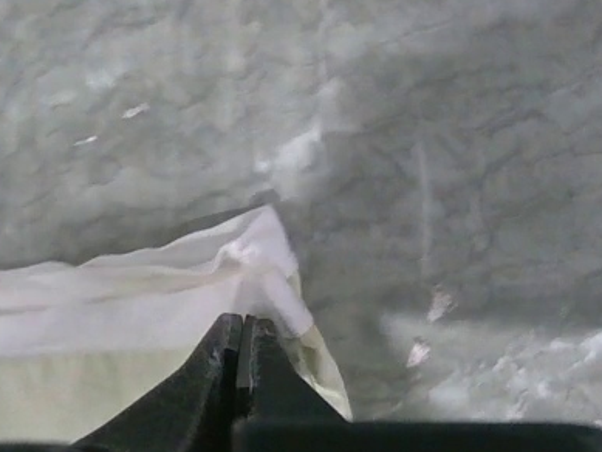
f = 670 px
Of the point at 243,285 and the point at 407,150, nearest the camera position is the point at 407,150.
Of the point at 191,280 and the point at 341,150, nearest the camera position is the point at 341,150.
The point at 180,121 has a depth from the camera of 148 mm.
